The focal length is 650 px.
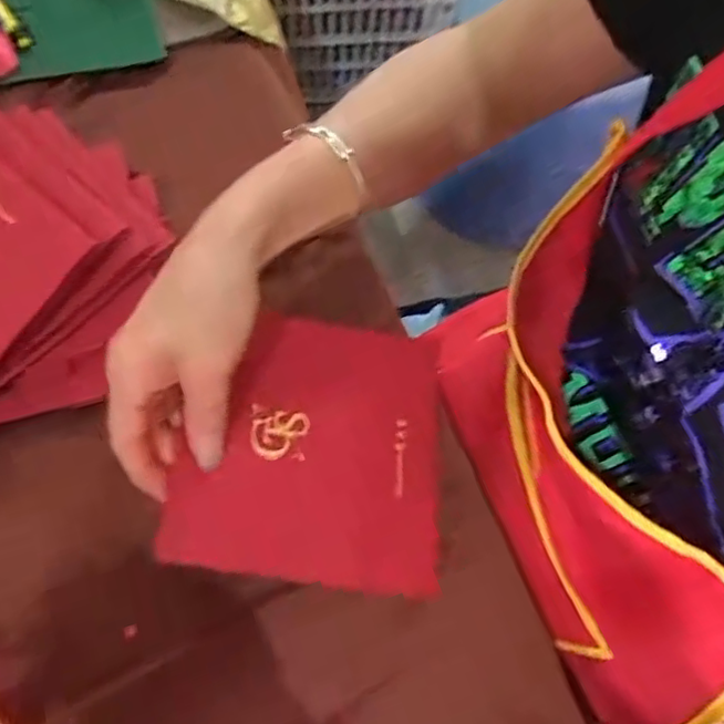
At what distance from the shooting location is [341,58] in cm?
102.1

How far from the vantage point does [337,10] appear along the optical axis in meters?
0.94

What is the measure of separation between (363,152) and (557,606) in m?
0.27

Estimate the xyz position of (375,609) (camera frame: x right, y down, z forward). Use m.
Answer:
(0.005, 0.125, 0.341)

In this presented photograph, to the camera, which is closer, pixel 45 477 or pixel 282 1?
pixel 45 477

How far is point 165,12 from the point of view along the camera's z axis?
1.506 feet

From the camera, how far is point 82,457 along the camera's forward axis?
1.168ft

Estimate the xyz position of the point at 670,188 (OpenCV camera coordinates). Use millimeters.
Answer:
(113, -65, 258)

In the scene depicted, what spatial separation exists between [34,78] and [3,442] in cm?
26.1

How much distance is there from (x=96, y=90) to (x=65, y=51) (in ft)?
0.17

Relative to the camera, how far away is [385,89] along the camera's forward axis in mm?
337

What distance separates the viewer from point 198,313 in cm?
28.4

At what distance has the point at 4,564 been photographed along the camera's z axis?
33.5cm

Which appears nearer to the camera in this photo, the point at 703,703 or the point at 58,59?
the point at 703,703

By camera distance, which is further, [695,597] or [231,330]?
[231,330]

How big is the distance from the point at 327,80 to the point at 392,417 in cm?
85.6

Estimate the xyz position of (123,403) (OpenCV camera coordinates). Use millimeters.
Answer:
(-108, 19, 284)

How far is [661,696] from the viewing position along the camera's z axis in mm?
306

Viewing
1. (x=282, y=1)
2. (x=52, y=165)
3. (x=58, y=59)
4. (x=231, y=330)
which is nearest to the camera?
(x=231, y=330)

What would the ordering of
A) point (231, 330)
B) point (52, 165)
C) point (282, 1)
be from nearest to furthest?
point (231, 330) < point (52, 165) < point (282, 1)

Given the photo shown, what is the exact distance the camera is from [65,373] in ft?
1.15

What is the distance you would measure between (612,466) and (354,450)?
0.412ft

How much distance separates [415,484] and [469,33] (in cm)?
23.4
